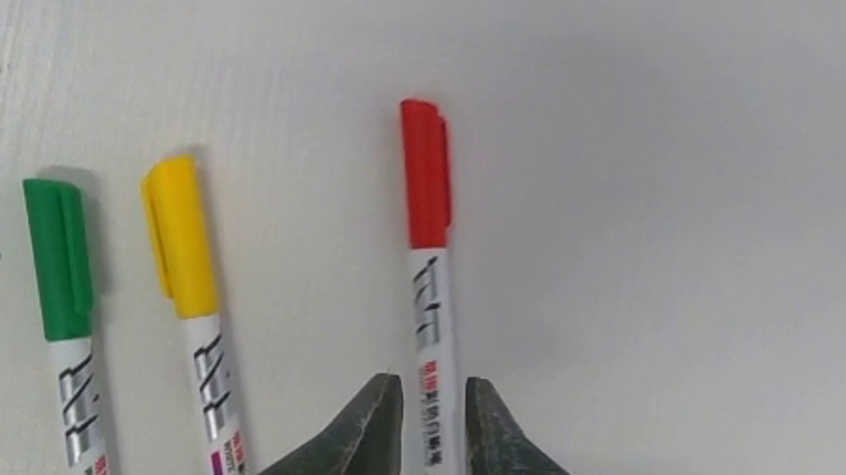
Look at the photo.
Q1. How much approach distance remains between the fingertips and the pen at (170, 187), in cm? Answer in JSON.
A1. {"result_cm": 6}

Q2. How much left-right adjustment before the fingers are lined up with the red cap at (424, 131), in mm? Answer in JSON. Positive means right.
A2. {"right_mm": -13}

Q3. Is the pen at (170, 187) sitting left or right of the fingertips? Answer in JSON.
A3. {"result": "left"}

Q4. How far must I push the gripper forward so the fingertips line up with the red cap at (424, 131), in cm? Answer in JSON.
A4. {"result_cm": 9}

